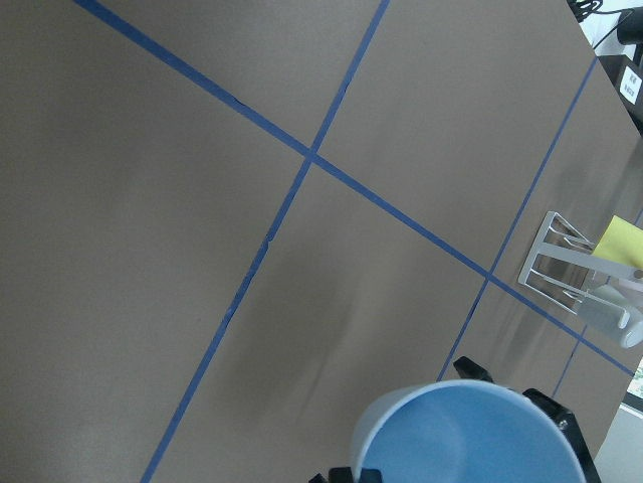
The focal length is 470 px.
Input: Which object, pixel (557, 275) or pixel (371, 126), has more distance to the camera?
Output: pixel (557, 275)
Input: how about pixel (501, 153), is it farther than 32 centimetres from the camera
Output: yes
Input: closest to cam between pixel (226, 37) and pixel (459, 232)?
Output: pixel (226, 37)
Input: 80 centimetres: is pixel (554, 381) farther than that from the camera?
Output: yes
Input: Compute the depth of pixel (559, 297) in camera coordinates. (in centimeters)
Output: 88.2 centimetres
